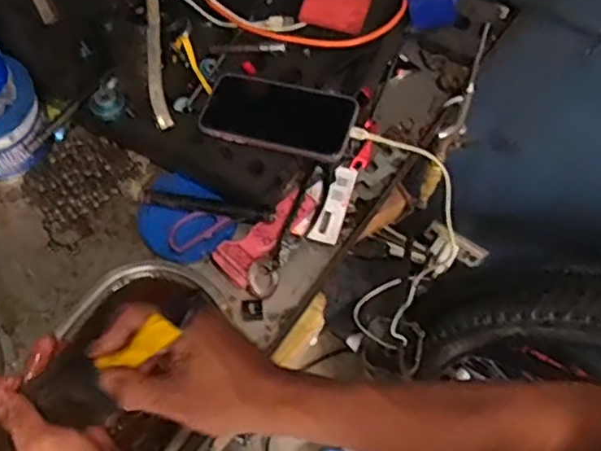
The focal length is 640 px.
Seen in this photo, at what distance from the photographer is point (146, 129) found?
65.6 centimetres

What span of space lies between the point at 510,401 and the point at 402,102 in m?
0.422

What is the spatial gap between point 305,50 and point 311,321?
48.5 cm

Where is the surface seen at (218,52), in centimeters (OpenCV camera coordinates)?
(-9.3, -19.4, 70.6)

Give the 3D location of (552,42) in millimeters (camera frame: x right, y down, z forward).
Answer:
(318, -233, 849)

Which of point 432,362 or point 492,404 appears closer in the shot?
point 492,404

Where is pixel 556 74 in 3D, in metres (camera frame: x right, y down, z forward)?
(0.336, -0.200, 0.883)

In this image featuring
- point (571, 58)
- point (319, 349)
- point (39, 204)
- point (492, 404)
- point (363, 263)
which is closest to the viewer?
point (492, 404)

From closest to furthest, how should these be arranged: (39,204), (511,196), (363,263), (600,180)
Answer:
1. (39,204)
2. (600,180)
3. (511,196)
4. (363,263)

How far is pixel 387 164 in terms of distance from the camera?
0.707 meters

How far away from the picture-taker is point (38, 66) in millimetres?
626

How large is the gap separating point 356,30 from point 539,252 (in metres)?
0.603

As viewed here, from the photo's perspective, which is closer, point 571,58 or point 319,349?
point 571,58

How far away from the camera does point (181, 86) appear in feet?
2.242

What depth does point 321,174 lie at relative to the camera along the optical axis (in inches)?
26.65

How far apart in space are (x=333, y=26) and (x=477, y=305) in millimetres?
598

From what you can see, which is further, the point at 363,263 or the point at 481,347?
the point at 363,263

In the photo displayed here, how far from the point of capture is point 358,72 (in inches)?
28.44

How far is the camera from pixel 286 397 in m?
0.422

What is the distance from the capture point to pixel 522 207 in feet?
3.546

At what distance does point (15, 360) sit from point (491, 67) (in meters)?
0.744

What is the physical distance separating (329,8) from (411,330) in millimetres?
623

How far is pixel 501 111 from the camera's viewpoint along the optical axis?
38.73 inches
